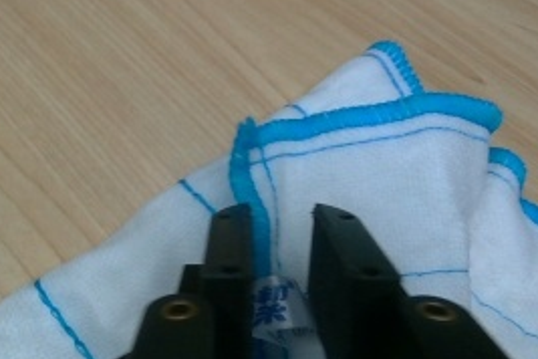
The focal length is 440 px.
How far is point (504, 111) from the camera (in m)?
0.17
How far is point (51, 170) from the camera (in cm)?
13.3
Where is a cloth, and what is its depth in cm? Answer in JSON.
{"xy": [375, 148], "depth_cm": 11.7}
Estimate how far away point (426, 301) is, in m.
0.07
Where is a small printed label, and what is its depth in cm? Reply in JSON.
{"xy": [281, 317], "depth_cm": 9.3}
